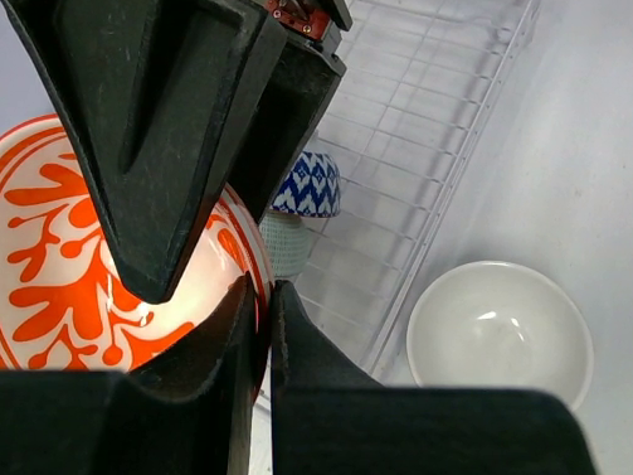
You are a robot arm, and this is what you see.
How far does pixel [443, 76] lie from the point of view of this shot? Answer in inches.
approximately 19.1 in
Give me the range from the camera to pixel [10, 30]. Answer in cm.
approximately 51.3 cm
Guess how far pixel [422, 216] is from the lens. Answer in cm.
approximately 44.3 cm
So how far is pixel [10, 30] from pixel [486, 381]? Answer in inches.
approximately 23.1 in
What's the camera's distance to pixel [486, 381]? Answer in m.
approximately 0.373 m
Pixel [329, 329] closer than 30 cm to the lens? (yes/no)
no
